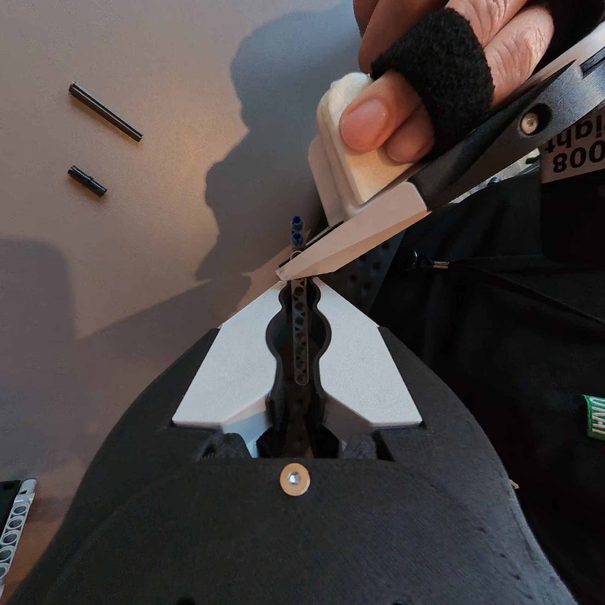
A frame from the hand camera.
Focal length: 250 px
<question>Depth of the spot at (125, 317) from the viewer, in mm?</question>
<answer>It's 164 mm away.</answer>
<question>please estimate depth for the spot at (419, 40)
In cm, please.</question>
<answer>It's roughly 7.7 cm from the lens.</answer>
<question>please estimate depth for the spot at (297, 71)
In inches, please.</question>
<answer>The depth is 7.0 in.</answer>
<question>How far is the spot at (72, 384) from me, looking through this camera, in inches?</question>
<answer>Looks like 6.2 in.</answer>
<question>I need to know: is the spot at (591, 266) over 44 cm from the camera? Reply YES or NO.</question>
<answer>NO</answer>
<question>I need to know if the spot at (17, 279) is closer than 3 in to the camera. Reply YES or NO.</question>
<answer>NO</answer>
